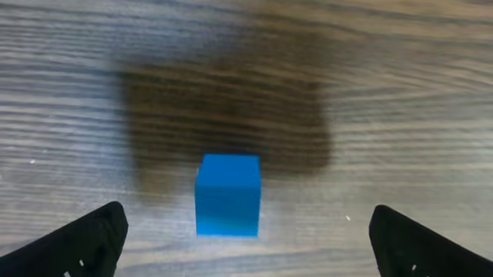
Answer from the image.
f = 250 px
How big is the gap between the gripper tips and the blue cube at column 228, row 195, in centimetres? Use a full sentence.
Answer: The blue cube at column 228, row 195 is located 1.2 cm from the end effector's fingertips.
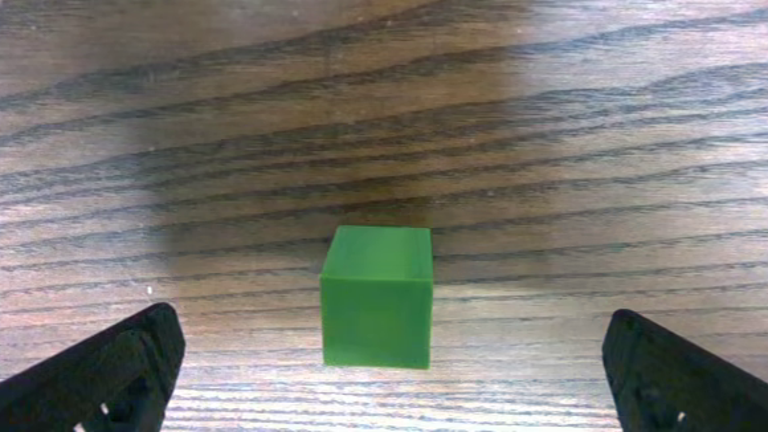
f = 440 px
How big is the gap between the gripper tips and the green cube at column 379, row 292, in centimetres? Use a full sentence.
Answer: The green cube at column 379, row 292 is located 1.1 cm from the end effector's fingertips.
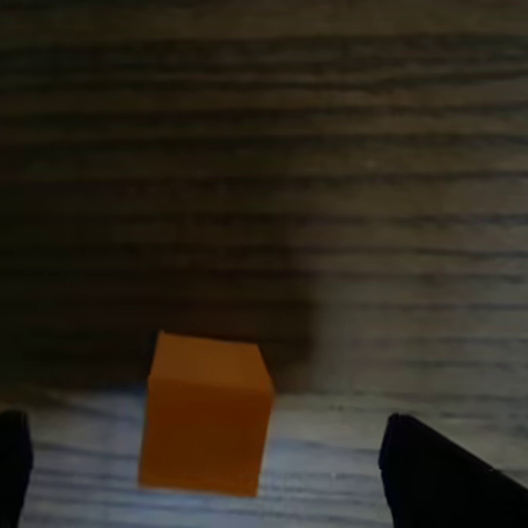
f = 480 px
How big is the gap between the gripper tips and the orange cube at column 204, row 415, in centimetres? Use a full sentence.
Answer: The orange cube at column 204, row 415 is located 0.5 cm from the end effector's fingertips.
